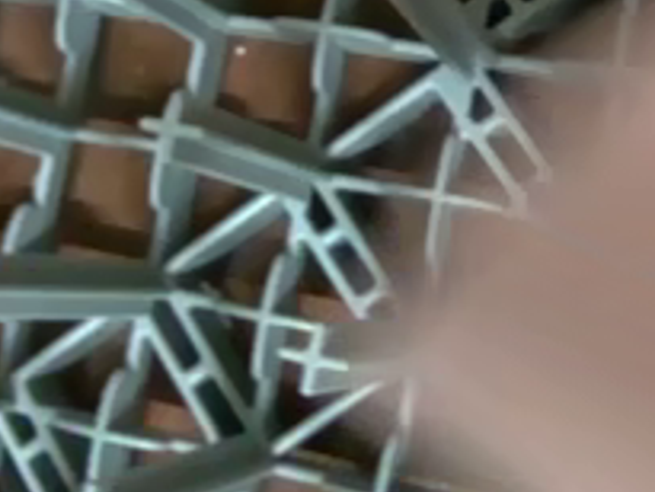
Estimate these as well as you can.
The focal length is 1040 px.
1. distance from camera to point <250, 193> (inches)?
11.2 inches
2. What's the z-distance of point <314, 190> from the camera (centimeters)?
27.4 centimeters
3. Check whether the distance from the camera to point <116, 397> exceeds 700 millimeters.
No
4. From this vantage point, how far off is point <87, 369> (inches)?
11.7 inches
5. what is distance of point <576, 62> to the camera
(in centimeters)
25.2 centimeters
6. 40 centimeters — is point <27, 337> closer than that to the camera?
Yes
